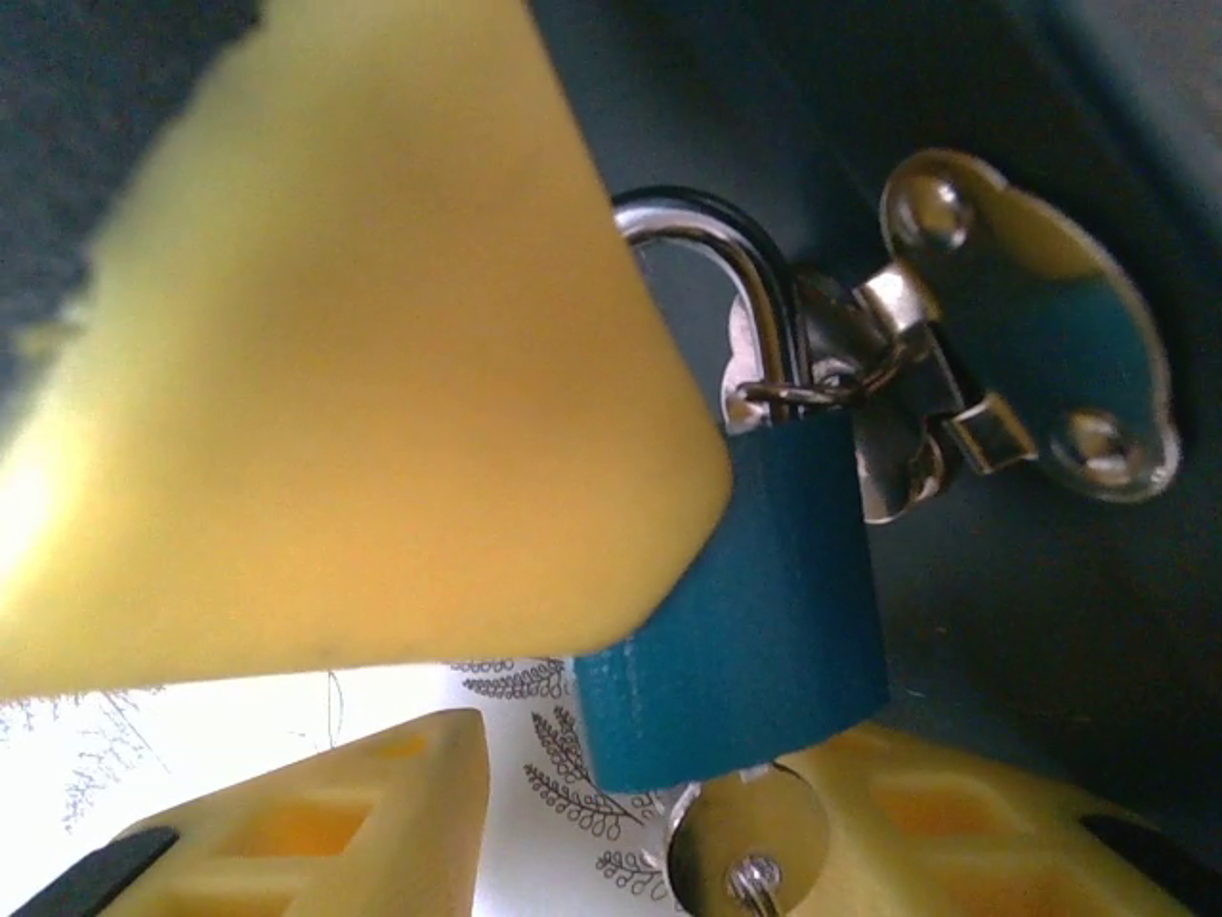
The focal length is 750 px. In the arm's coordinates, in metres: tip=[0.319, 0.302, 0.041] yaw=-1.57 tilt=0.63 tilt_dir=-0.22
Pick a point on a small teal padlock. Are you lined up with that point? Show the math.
Small teal padlock: at (757, 660)
Going straight down, the gripper lands at: (597, 705)
Error right in the picture ≈ 0.004 m
Error up in the picture ≈ 0.015 m
Picture right, in the arm's axes = (cos(yaw), sin(yaw)) = (cos(-1.57), sin(-1.57)) = (0.001, -1.000)
Picture up, in the arm's axes = (-sin(yaw), cos(yaw)) = (1.000, 0.001)
Move = error right × picture right + error up × picture up = 0.004 × (0.001, -1.000) + 0.015 × (1.000, 0.001) = (0.015, -0.004) m
Target = tip + move = (0.319, 0.302) + (0.015, -0.004) = (0.334, 0.298) m
Distance to move = √(0.015² + (-0.004)²) = 0.016 m
Lined up (within 0.02 m)? 0.016 < 0.02, so yes
